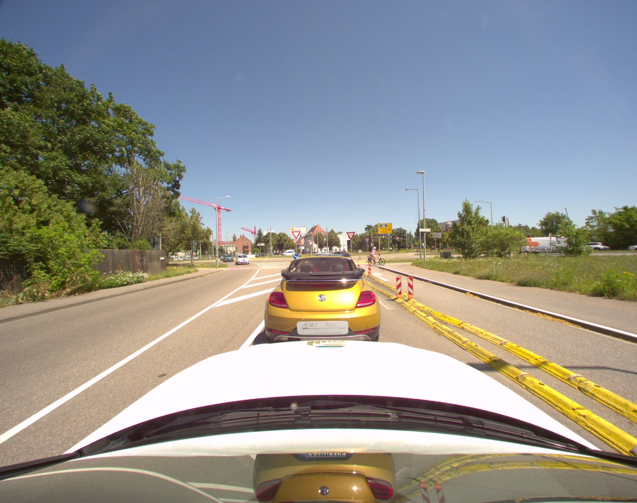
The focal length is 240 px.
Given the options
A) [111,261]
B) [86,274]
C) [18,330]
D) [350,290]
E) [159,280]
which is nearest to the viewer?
[350,290]

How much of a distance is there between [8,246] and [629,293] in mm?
18960

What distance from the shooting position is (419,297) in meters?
7.58

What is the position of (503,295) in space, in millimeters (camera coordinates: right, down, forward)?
(5393, 1344, 7114)

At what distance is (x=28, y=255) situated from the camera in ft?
29.3

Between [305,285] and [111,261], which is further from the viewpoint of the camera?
[111,261]

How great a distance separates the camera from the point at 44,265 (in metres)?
9.67

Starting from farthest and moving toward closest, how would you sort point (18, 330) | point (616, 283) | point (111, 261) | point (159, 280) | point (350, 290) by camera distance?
point (159, 280) > point (111, 261) > point (616, 283) > point (18, 330) > point (350, 290)

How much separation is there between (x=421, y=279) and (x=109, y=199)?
19.7 m

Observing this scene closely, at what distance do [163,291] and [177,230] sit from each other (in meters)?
29.9

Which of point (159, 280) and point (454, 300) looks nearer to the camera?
point (454, 300)

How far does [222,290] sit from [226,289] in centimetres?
21

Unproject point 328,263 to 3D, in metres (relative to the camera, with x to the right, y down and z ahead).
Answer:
(0.11, 0.27, 4.78)

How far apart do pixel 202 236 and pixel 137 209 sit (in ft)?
57.2

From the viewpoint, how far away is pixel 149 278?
1546 cm

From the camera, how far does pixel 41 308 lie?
756 centimetres

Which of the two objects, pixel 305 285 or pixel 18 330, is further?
pixel 18 330

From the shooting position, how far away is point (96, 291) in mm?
10973

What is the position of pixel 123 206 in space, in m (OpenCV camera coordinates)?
(-13.84, -2.98, 16.50)

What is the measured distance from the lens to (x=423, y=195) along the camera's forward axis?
20723 mm

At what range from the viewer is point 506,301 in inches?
258

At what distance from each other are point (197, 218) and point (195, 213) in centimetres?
140

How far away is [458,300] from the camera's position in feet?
23.6
